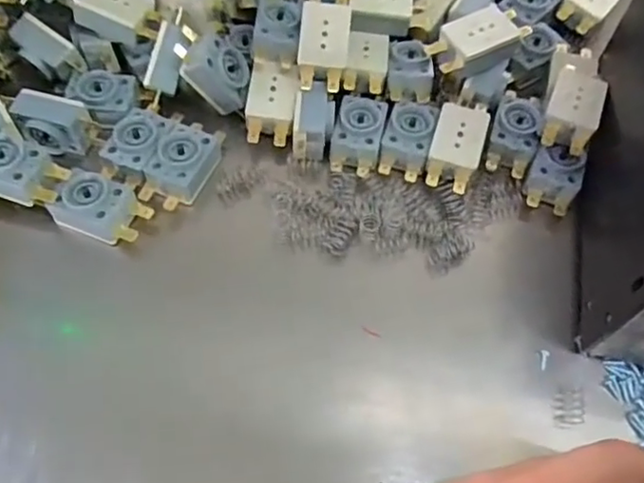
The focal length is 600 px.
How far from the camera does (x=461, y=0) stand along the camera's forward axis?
0.376 metres

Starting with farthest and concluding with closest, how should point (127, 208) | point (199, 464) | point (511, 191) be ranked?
point (199, 464), point (511, 191), point (127, 208)

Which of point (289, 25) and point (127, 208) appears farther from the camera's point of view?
point (289, 25)

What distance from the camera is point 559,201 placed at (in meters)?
0.320

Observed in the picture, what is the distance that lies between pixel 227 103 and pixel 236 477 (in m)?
0.252

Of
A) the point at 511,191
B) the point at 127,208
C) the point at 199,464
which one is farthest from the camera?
the point at 199,464

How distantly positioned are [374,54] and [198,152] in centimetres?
11.9

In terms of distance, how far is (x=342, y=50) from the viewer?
32.9 centimetres

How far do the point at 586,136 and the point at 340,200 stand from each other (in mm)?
131

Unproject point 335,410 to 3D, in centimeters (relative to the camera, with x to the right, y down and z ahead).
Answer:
(1.0, 12.1, 43.1)

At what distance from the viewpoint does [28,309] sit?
12.83 inches

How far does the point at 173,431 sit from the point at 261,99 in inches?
8.74

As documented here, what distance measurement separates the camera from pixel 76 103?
32.6cm

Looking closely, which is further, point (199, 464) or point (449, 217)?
point (199, 464)

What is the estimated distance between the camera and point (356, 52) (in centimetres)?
35.2

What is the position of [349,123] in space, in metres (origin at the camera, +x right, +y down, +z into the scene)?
(0.015, -0.065, 0.331)

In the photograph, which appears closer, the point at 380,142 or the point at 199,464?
the point at 380,142

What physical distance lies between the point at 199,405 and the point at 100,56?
230 millimetres

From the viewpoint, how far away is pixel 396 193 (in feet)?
1.067

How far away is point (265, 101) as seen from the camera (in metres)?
0.335

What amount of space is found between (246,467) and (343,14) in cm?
30.1

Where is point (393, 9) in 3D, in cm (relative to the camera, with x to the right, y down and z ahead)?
(4.2, -13.6, 35.3)

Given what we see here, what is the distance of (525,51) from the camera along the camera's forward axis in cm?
36.3
